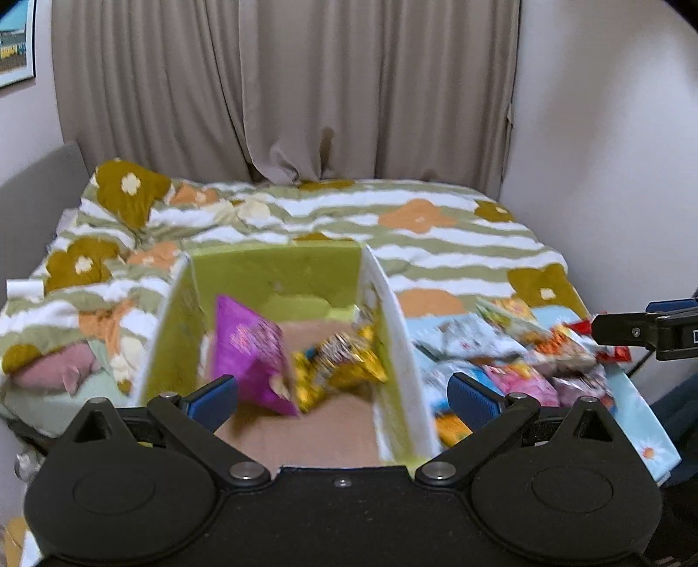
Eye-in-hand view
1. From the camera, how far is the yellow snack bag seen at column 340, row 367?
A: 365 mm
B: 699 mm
A
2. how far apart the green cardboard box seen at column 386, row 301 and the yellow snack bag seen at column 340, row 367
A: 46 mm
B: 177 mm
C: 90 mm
C
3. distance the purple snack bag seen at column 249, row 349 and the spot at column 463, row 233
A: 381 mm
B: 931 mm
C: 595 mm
B
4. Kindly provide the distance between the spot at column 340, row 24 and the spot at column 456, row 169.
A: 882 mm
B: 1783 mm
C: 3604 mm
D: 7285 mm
A
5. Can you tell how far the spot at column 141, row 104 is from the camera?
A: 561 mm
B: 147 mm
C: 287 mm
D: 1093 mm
D
